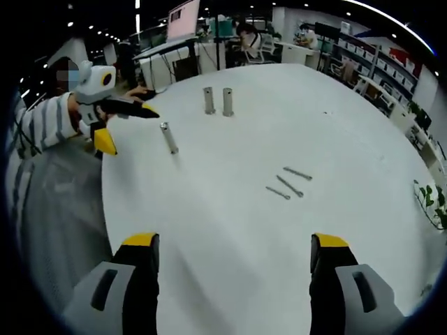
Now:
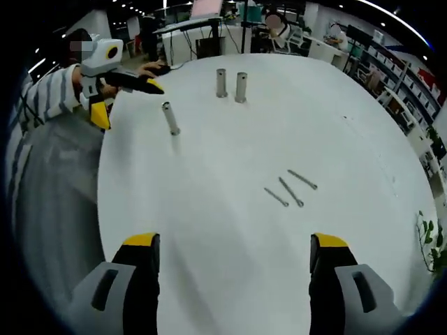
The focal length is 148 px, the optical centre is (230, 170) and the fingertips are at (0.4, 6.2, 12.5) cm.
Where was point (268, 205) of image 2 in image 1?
[271, 201]
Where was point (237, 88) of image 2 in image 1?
[224, 103]
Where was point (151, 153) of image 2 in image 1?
[155, 173]
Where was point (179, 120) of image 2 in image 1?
[176, 139]
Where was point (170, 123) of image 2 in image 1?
[169, 142]
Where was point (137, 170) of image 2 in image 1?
[142, 190]
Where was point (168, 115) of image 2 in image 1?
[167, 135]
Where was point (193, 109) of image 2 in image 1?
[187, 127]
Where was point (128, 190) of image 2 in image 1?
[137, 209]
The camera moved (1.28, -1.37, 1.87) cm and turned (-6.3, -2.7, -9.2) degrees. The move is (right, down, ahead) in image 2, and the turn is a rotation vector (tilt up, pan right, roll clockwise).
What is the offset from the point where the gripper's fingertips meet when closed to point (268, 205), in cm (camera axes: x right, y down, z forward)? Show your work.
Match in image 1: (271, 201)
Lens distortion: small
With the camera's turn undone = (271, 201) rotated by (6.3, 2.7, 9.2) degrees = (274, 191)
Shift in y = 191 - 205 = -14 px
Pixels from centre = 191 - 170 = 21 px
Depth = (focal length * move down - pixels from centre * move ahead) / shift = (148 * (-1.37) - 21 * 1.87) / (-14) = (-202.76 - 39.27) / (-14) = -242.03 / (-14) = 17.3 cm
Right of the camera ~ 4.5 cm
Down from the camera ~ 4.3 cm
From the fingertips = (right, down, depth) - fingertips = (4.5, 4.3, 17.3) - (0.4, 6.2, 12.5) = (4.1, -1.9, 4.8) cm
Would the fingertips close on that exact spot? no
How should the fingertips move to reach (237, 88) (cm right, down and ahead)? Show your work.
Match in image 1: (224, 103)
Lens distortion: too large to triangulate
Estimated depth ~ 26.2 cm
Right of the camera ~ 1.2 cm
Down from the camera ~ -16.4 cm
From the fingertips = (right, down, depth) - fingertips = (1.2, -16.4, 26.2) - (0.4, 6.2, 12.5) = (0.8, -22.6, 13.7) cm
Would the fingertips close on that exact spot? no
